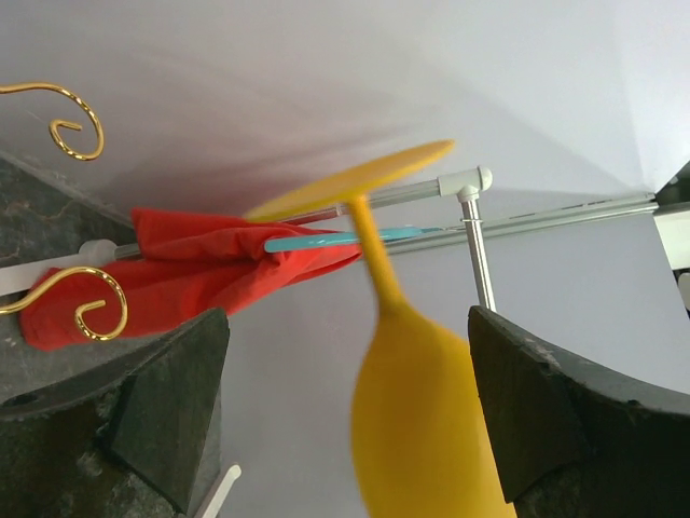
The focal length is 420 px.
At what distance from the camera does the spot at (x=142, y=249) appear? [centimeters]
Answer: Roughly 48.9 centimeters.
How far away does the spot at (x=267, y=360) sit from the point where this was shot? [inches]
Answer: 36.7 inches.
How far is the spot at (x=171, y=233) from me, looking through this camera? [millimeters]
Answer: It's 480 millimeters away.
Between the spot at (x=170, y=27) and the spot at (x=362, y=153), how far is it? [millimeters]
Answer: 279 millimeters
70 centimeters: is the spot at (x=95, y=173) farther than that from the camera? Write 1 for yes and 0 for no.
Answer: 0
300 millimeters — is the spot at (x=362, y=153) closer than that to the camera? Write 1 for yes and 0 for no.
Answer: 0
